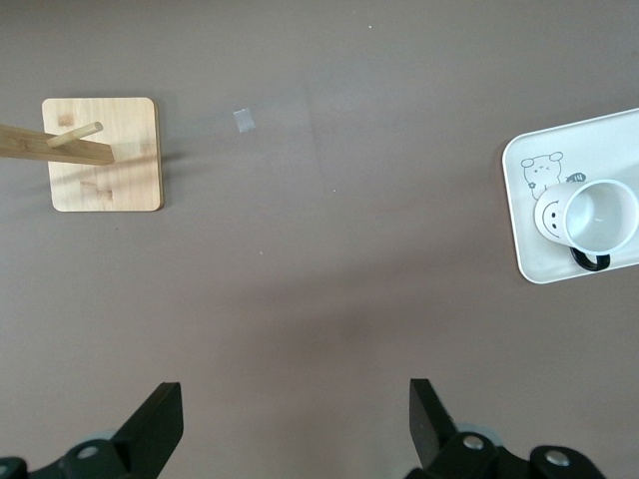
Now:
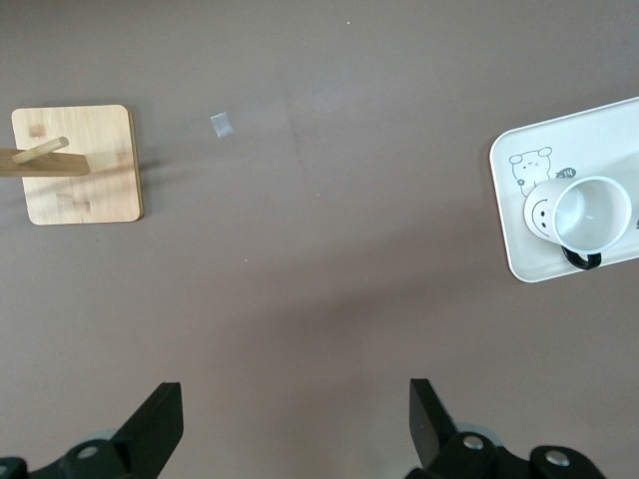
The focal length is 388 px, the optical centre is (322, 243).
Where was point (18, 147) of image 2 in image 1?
[49, 133]
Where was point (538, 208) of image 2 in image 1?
[549, 209]
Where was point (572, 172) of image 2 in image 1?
[582, 177]
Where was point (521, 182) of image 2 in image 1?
[532, 185]
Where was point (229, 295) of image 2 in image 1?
[243, 287]
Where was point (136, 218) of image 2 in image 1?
[156, 207]
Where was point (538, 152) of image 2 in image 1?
[549, 156]
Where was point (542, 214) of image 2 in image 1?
[553, 215]
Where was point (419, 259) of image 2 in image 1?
[431, 258]
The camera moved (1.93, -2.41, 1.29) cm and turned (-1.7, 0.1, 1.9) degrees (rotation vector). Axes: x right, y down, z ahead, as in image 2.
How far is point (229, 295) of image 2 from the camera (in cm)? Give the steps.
In image 1: (243, 287)
Lens distortion: small
Without the rotation = (243, 287) rotated by (1.7, -0.1, -1.9) degrees = (244, 278)
Shift in y = 278 − 295 = -17 px
Pixels from centre = 278 − 243 = 35 px
Depth = (focal length × move down − pixels from centre × move ahead) ÷ shift = (388 × (-2.41) − 35 × 1.29) ÷ (-17) = (-935.08 − 45.15) ÷ (-17) = -980.23 ÷ (-17) = 57.7 cm
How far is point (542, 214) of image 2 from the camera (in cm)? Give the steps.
In image 1: (553, 215)
Lens distortion: small
Without the rotation = (553, 215) rotated by (1.7, -0.1, -1.9) degrees = (551, 196)
Shift in y = 196 − 214 = -18 px
Pixels from centre = 196 − 243 = -47 px
Depth = (focal length × move down − pixels from centre × move ahead) ÷ shift = (388 × (-2.41) − (-47) × 1.29) ÷ (-18) = (-935.08 − (-60.63)) ÷ (-18) = -874.45 ÷ (-18) = 48.6 cm
